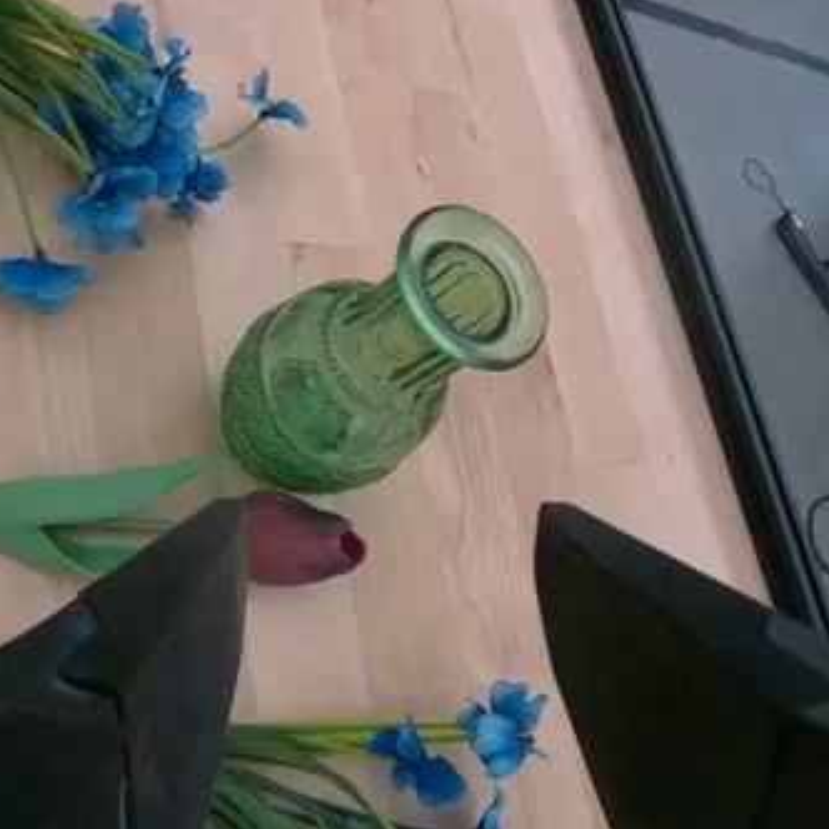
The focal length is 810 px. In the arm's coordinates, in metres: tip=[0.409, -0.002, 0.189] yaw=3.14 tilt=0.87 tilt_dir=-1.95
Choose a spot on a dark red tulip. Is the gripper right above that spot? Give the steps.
Dark red tulip: pixel (308, 548)
Where the gripper would land: (122, 668)
Error right in the image ≈ 0.054 m
Error up in the image ≈ 0.039 m
Image right, in the arm's axes = (cos(yaw), sin(yaw)) = (cos(3.14), sin(3.14)) = (-1.000, 0.002)
Image up, in the arm's axes = (-sin(yaw), cos(yaw)) = (-0.002, -1.000)
Move = error right * image right + error up * image up = 0.054 * (-1.000, 0.002) + 0.039 * (-0.002, -1.000) = (-0.054, -0.039) m
Target = tip + move = (0.409, -0.002) + (-0.054, -0.039) = (0.355, -0.041) m
Distance to move = sqrt((-0.054)^2 + (-0.039)^2) = 0.067 m
Lined up (within 0.02 m)? 0.067 >= 0.02, so no
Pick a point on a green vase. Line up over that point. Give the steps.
Green vase: pixel (348, 358)
Where the gripper would land: (122, 668)
Error right in the image ≈ 0.046 m
Error up in the image ≈ 0.087 m
Image right, in the arm's axes = (cos(yaw), sin(yaw)) = (cos(3.14), sin(3.14)) = (-1.000, 0.002)
Image up, in the arm's axes = (-sin(yaw), cos(yaw)) = (-0.002, -1.000)
Move = error right * image right + error up * image up = 0.046 * (-1.000, 0.002) + 0.087 * (-0.002, -1.000) = (-0.046, -0.087) m
Target = tip + move = (0.409, -0.002) + (-0.046, -0.087) = (0.363, -0.089) m
Distance to move = sqrt((-0.046)^2 + (-0.087)^2) = 0.098 m
Lined up before the move (within 0.02 m)? 0.098 >= 0.02, so no
